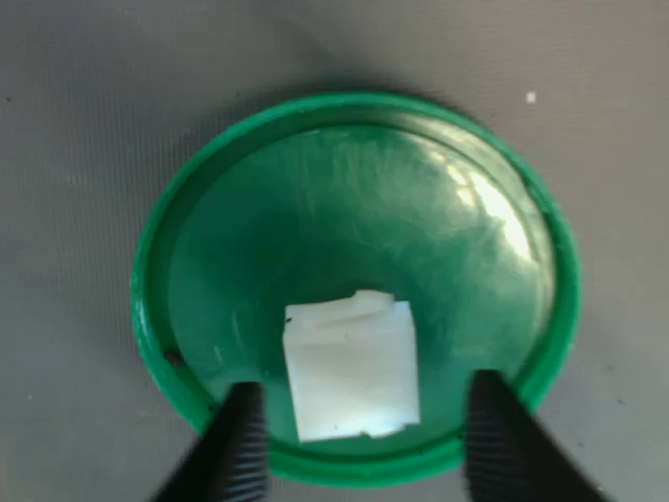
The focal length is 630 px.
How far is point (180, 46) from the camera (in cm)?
11.2
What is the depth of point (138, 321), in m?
0.131
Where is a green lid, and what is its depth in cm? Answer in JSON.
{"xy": [355, 198], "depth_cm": 12.1}
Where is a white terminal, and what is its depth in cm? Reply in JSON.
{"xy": [353, 365], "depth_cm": 12.6}
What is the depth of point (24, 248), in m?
0.128
